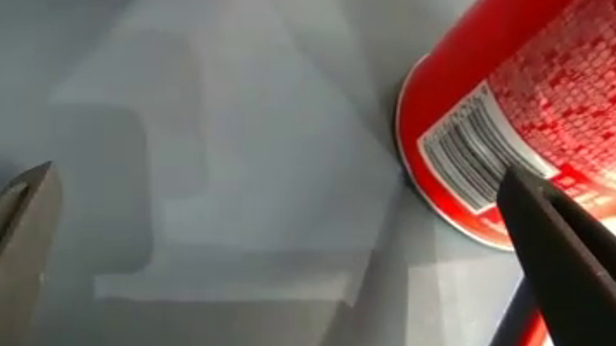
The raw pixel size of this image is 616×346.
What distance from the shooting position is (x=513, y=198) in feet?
0.407

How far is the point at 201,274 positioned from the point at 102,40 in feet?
0.233

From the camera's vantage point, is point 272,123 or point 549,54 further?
point 272,123

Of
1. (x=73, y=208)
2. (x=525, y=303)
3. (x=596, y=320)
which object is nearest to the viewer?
(x=596, y=320)

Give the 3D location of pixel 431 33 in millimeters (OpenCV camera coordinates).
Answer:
(36, -41, 178)

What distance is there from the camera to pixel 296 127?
15.7cm

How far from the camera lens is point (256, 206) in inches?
5.78

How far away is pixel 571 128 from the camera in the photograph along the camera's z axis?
109 millimetres

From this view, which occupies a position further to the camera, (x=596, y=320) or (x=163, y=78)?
(x=163, y=78)

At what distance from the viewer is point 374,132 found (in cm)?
16.2

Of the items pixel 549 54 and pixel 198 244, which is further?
pixel 198 244

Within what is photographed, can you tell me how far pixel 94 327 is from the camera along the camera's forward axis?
12.7 centimetres

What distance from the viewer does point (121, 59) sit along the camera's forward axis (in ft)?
0.504

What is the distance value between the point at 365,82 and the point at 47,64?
0.290 ft

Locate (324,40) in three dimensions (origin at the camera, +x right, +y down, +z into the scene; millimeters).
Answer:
(4, -38, 170)

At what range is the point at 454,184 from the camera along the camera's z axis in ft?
0.473

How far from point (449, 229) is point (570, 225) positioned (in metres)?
0.047

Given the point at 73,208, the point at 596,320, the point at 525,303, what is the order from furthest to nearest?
1. the point at 525,303
2. the point at 73,208
3. the point at 596,320

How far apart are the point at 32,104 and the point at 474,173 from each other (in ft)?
0.369

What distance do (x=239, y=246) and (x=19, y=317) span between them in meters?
0.059

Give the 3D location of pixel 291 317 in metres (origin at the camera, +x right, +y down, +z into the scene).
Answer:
(-0.004, 0.036, 0.138)

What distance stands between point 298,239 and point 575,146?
0.215 ft

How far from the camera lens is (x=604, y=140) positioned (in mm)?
107
